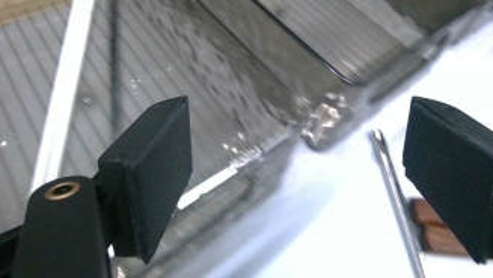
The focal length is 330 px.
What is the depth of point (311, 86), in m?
0.194
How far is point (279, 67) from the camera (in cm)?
21.1
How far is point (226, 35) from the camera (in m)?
0.182
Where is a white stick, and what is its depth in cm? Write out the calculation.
Pixel: (62, 97)
Edge pixels: (53, 85), (77, 90)
Apparent size = √((77 − 53)² + (90 − 85)²) = 25 px
True size ≈ 1.6 cm
Depth = focal length × true size / apparent size = 330 × 1.6 / 25 = 21.1 cm
